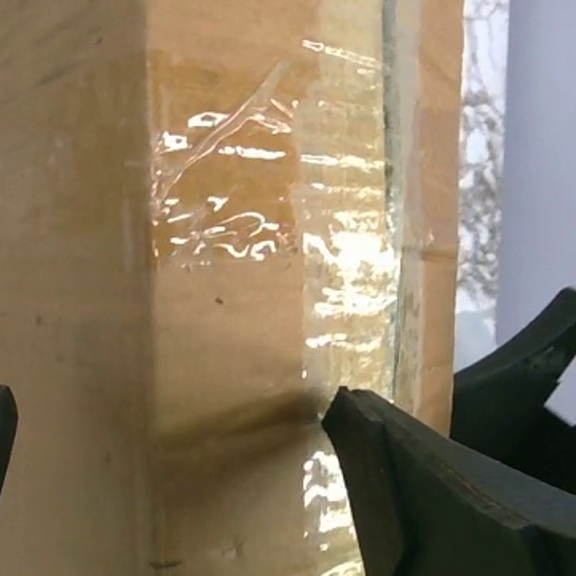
the box near [37, 220] forward distance from tips along the gripper's axis	4 cm
L/R of the box near [37, 220] w.r.t. gripper	left
